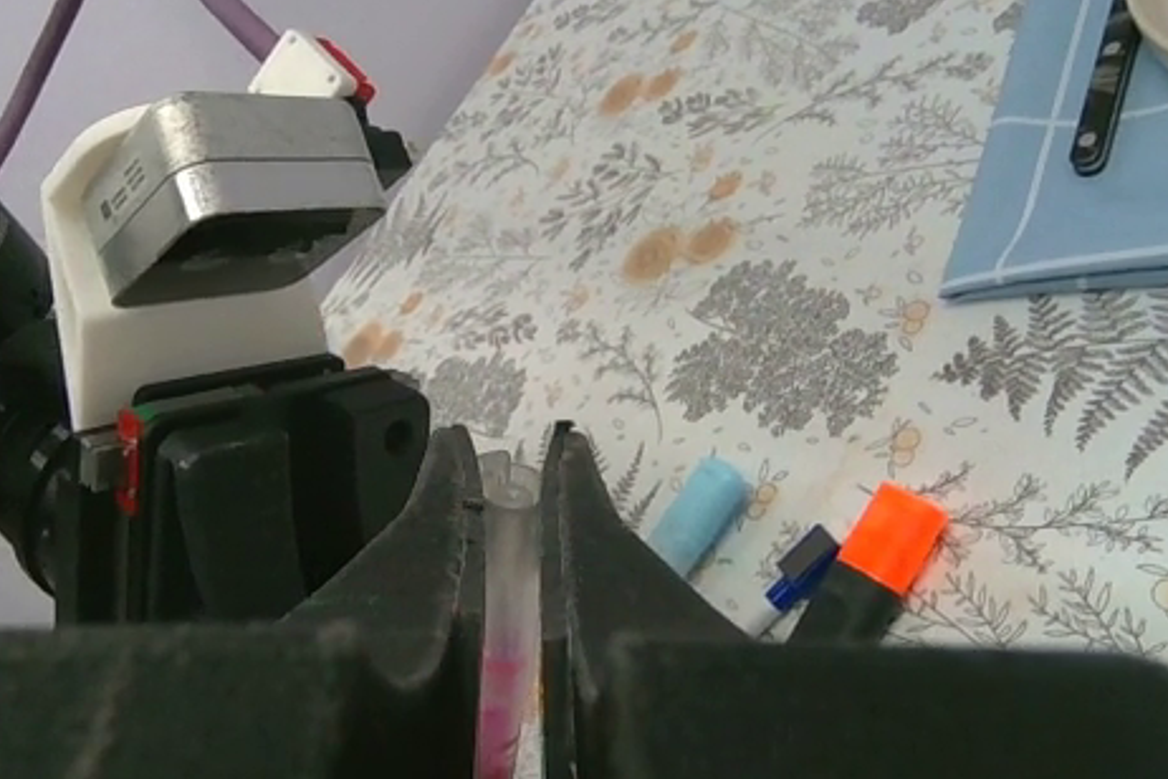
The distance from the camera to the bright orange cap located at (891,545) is 33cm.
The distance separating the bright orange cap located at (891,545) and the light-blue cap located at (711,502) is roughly 8cm.
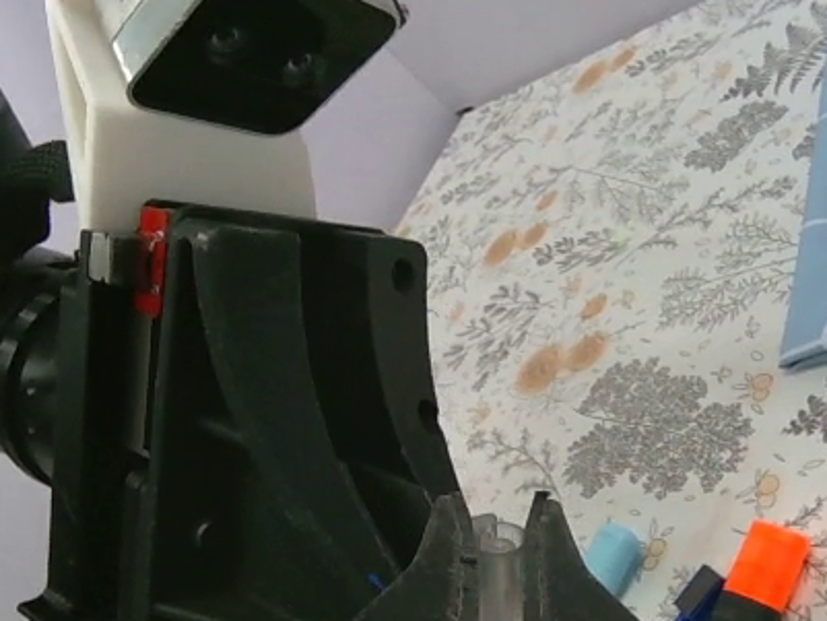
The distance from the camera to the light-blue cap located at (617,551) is 38cm.
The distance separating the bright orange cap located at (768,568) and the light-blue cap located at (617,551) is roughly 8cm.
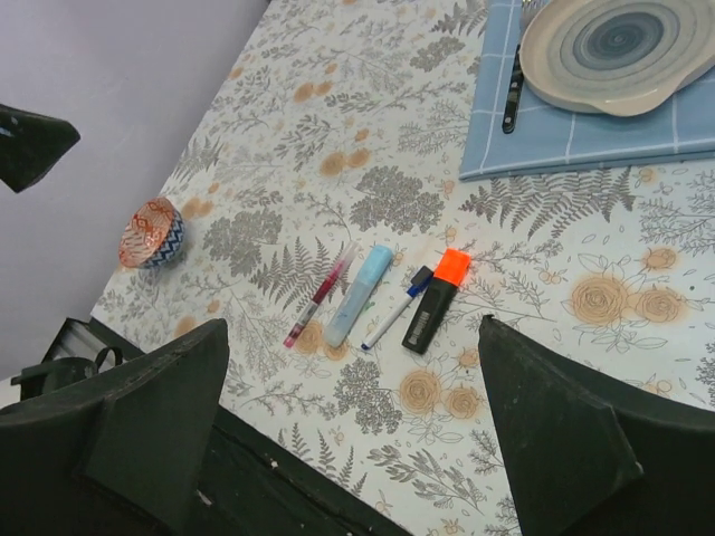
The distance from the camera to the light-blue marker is 46cm.
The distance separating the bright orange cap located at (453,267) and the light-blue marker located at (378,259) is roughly 8cm.
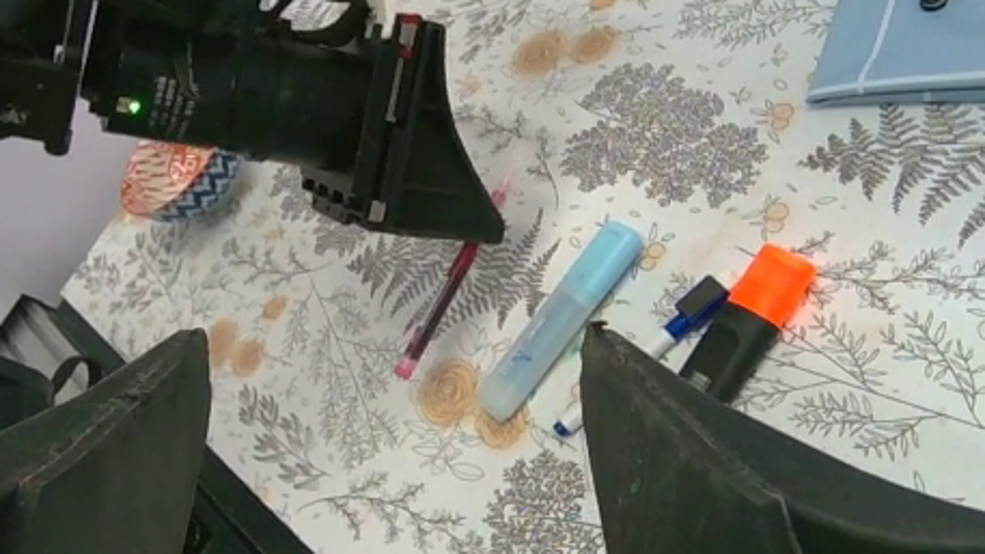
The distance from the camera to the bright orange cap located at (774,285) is 37cm.
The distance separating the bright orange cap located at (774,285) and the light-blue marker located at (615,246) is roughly 8cm.
